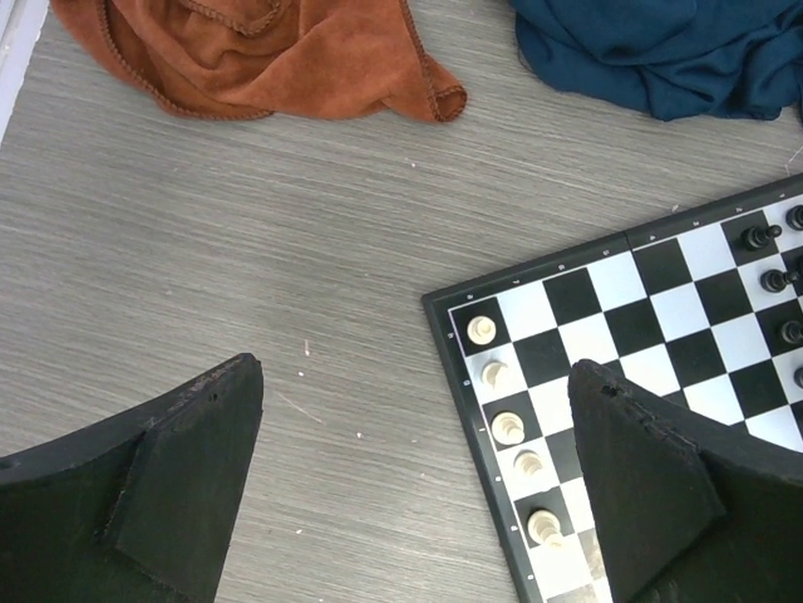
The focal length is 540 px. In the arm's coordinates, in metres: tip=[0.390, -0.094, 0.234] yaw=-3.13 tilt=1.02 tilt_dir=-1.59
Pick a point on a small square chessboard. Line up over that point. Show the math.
Small square chessboard: at (686, 300)
Going straight down, the gripper lands at: (402, 379)
Error right in the picture ≈ 0.186 m
Error up in the picture ≈ 0.050 m
Picture right, in the arm's axes = (cos(yaw), sin(yaw)) = (cos(-3.13), sin(-3.13)) = (-1.000, -0.012)
Picture up, in the arm's axes = (-sin(yaw), cos(yaw)) = (0.012, -1.000)
Move = error right · picture right + error up · picture up = 0.186 · (-1.000, -0.012) + 0.050 · (0.012, -1.000) = (-0.185, -0.052) m
Target = tip + move = (0.390, -0.094) + (-0.185, -0.052) = (0.205, -0.146) m
Length of the move = √((-0.185)² + (-0.052)²) = 0.192 m
Lined up already (within 0.02 m)? 0.192 ≥ 0.02, so no
